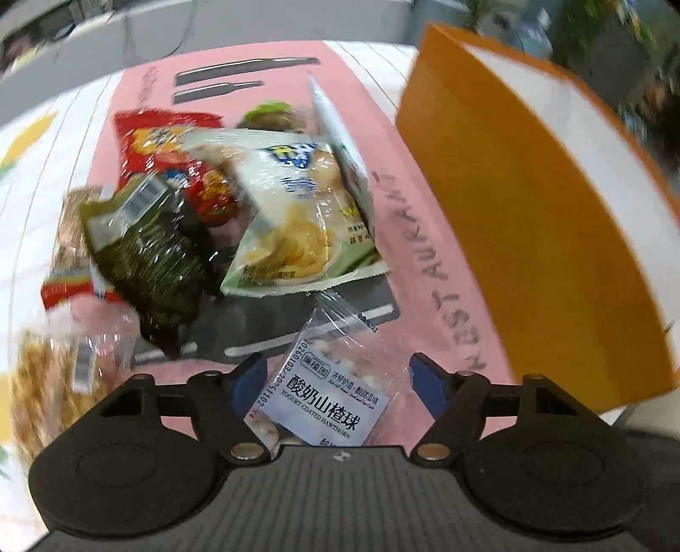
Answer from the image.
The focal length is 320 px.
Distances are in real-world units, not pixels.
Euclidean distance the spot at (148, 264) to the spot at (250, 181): 62 mm.
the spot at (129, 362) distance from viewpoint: 140 mm.
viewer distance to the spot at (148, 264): 128 mm.
